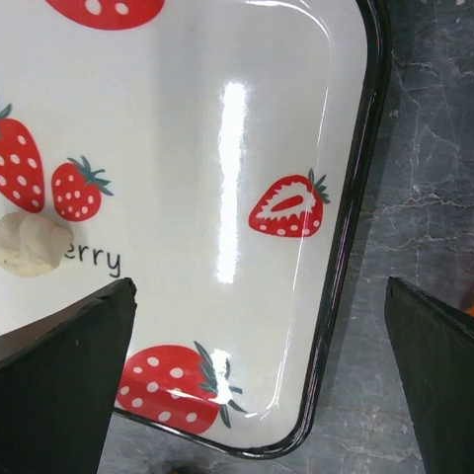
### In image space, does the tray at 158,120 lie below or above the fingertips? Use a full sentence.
In the photo, the tray at 158,120 is above the fingertips.

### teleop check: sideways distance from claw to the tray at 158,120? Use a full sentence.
The lateral move that lines the hand up with the tray at 158,120 is 4.9 cm to the left.

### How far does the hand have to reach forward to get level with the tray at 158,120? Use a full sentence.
Only counting the approach direction, the tray at 158,120 is forward of the fingertip plane by 9.2 cm.

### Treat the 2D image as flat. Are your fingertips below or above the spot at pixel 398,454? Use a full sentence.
The fingertips appear above the spot at pixel 398,454 in the 2D image.

